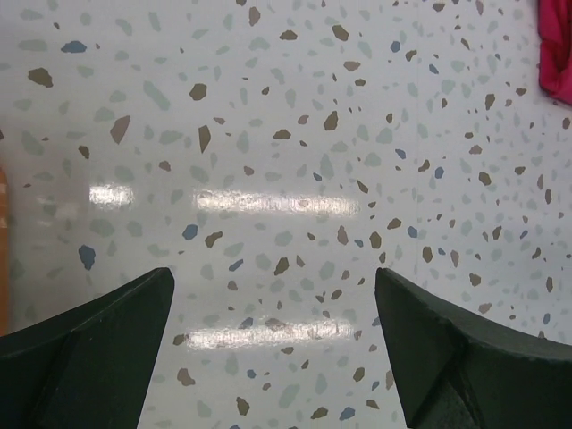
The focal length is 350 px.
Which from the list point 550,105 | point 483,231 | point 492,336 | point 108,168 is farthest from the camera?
point 550,105

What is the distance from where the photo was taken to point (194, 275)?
1.066ft

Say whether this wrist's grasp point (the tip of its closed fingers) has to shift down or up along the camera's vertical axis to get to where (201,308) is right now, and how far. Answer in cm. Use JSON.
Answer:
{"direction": "down", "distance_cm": 6.1}

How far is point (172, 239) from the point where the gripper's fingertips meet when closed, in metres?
0.200

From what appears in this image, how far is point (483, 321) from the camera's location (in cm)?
8.8

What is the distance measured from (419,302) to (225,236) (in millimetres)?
255

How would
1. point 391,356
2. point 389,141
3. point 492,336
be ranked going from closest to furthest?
point 492,336, point 391,356, point 389,141

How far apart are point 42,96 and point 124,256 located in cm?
15.2

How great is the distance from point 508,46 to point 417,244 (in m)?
0.302

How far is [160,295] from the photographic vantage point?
13.3 centimetres

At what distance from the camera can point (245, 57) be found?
0.349 m

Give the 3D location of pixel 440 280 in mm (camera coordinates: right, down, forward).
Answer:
(175, 74, 409)

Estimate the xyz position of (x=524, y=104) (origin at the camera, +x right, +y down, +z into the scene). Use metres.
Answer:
(0.312, -0.152, 0.463)

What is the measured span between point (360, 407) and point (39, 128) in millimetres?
408

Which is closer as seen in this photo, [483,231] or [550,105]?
[483,231]

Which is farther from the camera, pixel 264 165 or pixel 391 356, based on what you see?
pixel 264 165

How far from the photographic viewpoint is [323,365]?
0.360 meters

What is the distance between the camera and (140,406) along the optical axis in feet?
0.382

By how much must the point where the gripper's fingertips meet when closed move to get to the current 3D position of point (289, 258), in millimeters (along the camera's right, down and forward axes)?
(5, 17, 205)

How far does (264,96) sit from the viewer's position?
35.3 centimetres

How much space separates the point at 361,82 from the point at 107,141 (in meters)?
0.268

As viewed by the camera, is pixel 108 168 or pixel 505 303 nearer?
pixel 108 168

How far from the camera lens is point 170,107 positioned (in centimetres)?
32.5

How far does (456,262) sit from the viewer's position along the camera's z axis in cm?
41.7

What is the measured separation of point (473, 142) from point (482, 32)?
0.482 ft

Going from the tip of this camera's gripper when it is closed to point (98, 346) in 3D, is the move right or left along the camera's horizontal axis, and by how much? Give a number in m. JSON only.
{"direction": "left", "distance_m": 0.042}

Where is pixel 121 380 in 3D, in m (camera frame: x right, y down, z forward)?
(-0.051, 0.049, 0.103)
